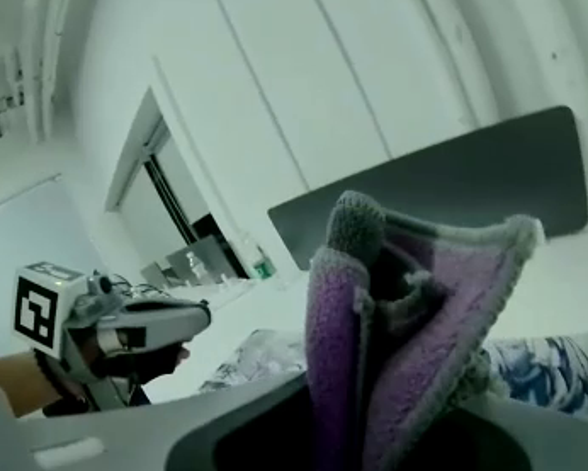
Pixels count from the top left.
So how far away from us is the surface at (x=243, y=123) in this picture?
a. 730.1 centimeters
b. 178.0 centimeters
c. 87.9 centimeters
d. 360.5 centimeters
c

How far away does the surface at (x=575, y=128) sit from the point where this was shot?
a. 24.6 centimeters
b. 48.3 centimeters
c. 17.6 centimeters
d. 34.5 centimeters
a

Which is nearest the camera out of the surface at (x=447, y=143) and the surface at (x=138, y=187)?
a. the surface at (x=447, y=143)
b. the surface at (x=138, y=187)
a

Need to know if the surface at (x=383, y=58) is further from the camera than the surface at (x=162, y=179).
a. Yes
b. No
b

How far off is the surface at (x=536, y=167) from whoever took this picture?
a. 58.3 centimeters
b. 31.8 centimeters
b

